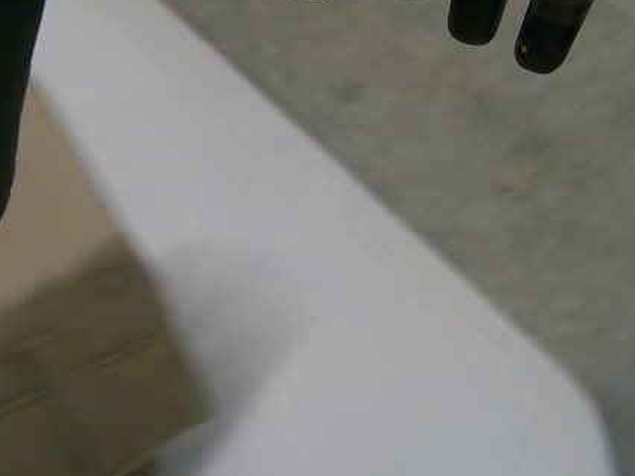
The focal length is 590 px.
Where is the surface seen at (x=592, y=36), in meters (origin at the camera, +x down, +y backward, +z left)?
(-0.199, -0.580, -0.271)

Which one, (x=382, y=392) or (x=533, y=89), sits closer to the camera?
(x=382, y=392)

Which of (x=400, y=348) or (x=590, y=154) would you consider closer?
(x=400, y=348)

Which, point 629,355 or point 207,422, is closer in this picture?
point 207,422

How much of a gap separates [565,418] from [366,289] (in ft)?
0.874

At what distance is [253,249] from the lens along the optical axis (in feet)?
1.391

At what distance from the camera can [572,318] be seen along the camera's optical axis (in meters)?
0.678

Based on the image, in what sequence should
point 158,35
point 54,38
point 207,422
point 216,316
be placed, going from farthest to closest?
point 158,35, point 54,38, point 216,316, point 207,422

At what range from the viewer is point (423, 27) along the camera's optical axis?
619 millimetres

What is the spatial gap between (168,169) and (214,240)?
70 mm

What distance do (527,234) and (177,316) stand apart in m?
0.458

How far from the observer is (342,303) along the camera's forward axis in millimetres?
454

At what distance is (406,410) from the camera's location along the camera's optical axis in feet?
1.348

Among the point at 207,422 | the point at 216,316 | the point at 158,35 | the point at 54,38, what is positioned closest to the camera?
the point at 207,422

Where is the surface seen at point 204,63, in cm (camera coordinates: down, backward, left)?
(-19.1, -63.1, 12.4)

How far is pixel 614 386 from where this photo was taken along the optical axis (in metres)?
0.691

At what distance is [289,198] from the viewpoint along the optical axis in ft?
1.725

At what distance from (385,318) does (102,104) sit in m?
0.277

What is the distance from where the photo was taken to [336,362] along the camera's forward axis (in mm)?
393

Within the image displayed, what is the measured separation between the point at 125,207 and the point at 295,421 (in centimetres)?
16.4

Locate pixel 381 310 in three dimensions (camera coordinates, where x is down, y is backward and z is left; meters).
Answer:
(0.059, -0.490, -0.051)

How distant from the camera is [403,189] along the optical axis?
682mm

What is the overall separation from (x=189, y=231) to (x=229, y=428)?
143 millimetres
